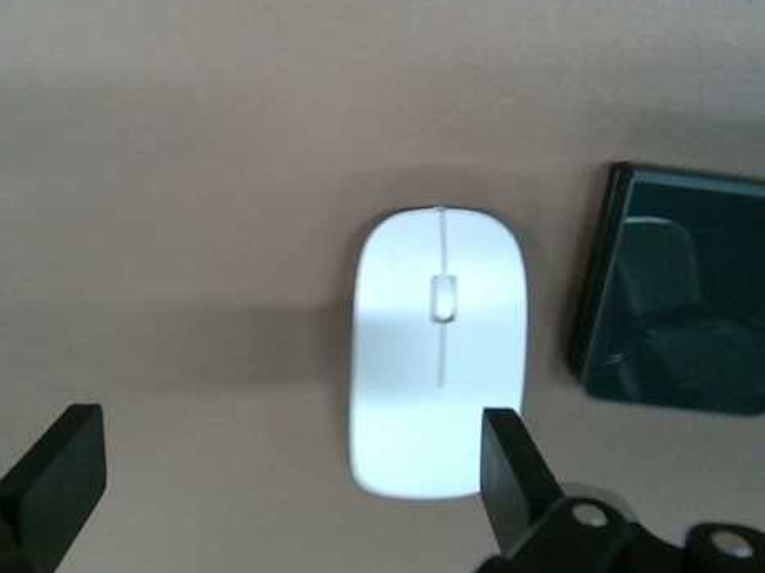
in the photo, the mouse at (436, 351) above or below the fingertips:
above
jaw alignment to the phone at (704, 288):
right: 13.5 cm / up: 2.8 cm
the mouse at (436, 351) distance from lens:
20.6 cm
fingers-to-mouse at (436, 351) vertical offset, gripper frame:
up: 1.0 cm
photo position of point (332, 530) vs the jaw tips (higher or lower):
lower
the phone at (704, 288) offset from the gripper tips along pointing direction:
5.3 cm
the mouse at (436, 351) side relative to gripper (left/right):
right
